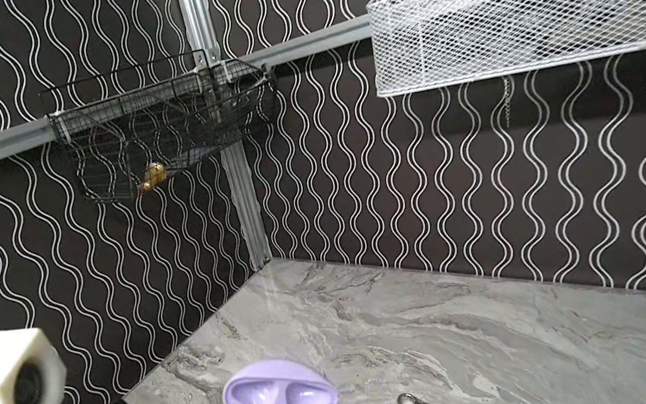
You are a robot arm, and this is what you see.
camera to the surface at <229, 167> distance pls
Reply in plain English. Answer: The depth is 87.7 centimetres.
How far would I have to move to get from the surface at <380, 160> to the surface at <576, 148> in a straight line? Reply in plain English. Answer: 27.2 centimetres or so.
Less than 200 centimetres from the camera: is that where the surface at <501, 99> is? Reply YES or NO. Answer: YES
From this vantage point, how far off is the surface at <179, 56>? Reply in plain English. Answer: The surface at <179, 56> sits about 76.3 centimetres away.
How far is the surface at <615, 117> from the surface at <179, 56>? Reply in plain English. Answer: Just about 67.9 centimetres.
